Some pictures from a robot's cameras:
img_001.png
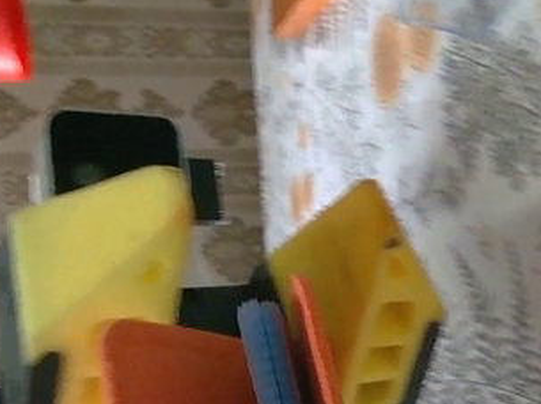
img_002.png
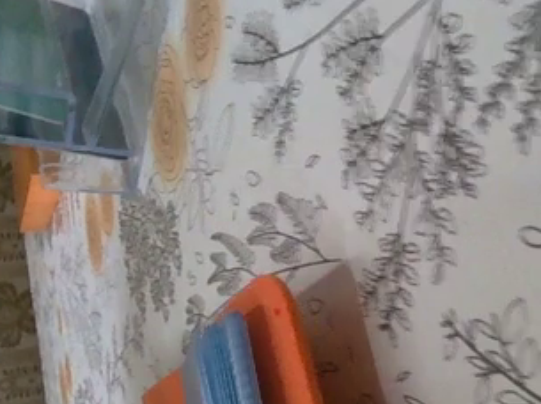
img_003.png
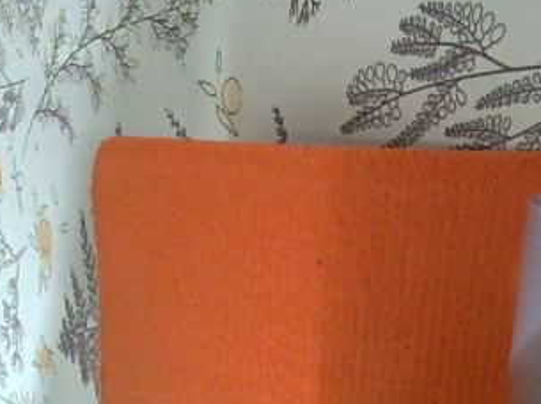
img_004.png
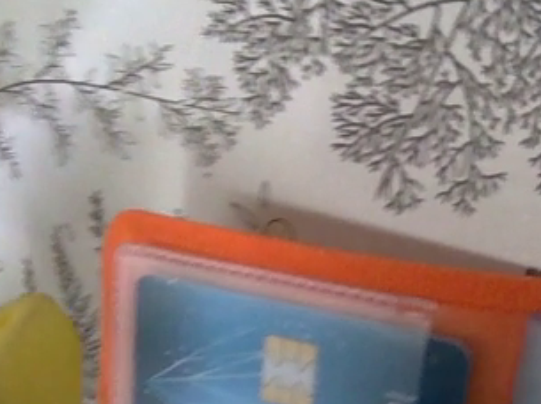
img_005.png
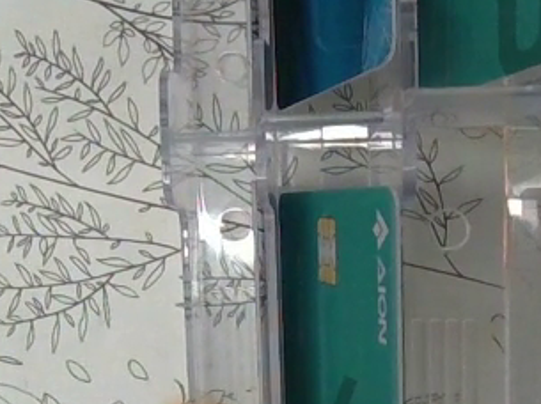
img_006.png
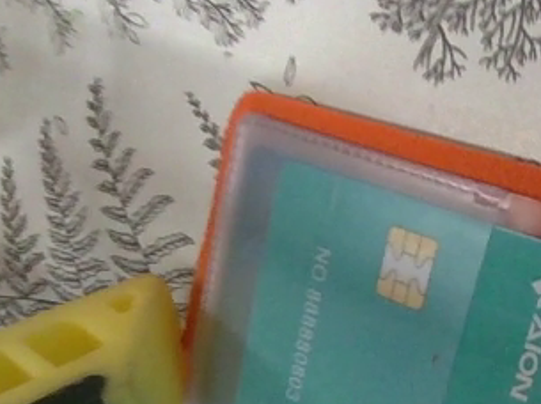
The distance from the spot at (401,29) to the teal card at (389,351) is 5.4 cm.
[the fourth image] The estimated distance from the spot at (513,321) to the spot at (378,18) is 5.1 cm.
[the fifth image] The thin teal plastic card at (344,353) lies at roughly 10.6 cm from the camera.
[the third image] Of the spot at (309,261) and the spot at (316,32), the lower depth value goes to the spot at (309,261).
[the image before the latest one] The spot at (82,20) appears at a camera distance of 17.9 cm.
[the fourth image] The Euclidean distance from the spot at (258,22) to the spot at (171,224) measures 4.0 cm.
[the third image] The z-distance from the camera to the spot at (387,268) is 8.6 cm.
